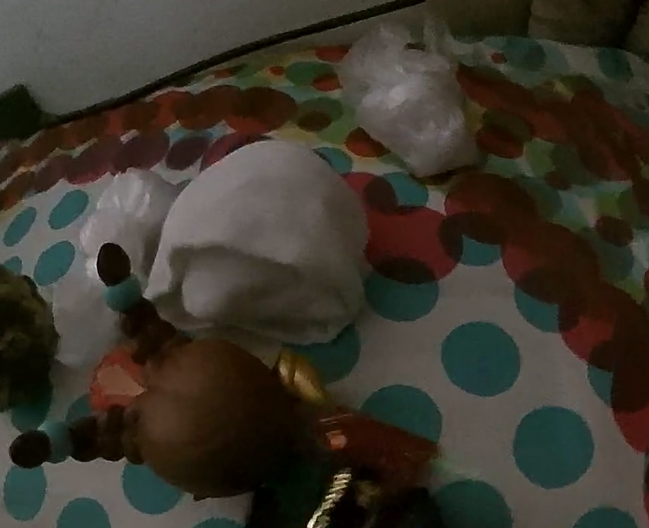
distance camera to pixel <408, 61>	17.7 centimeters.
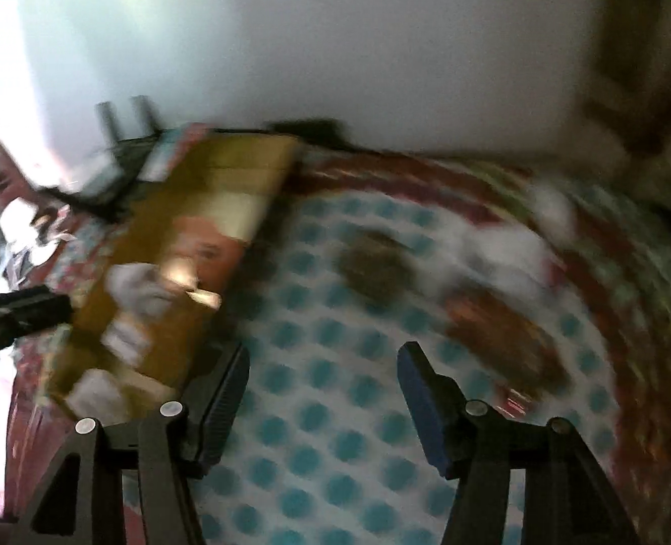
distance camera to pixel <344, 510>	16.1 centimeters.
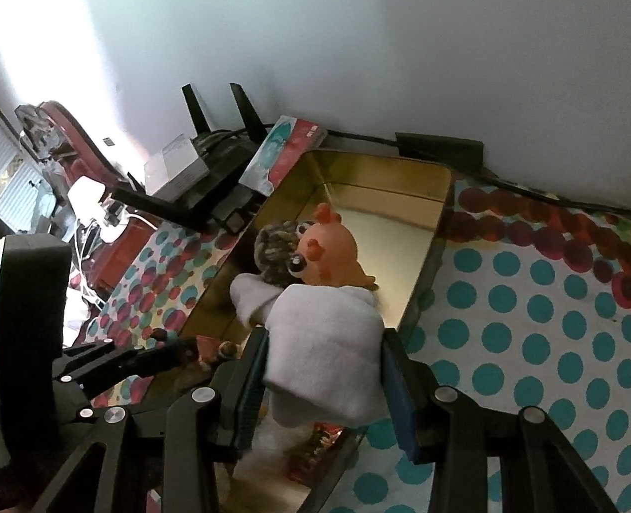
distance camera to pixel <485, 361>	19.1 centimeters.
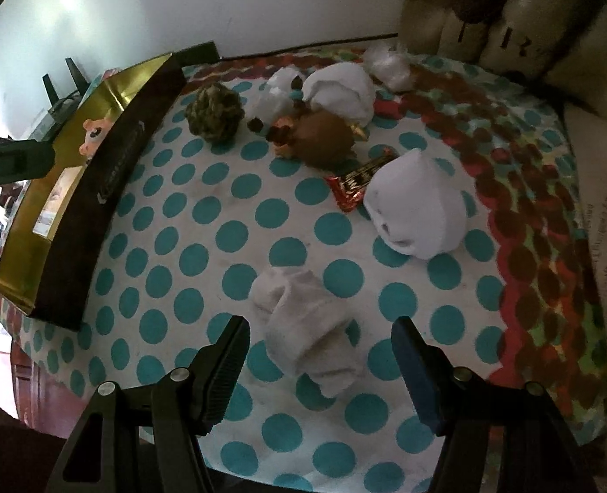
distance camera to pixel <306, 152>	17.8 centimeters.
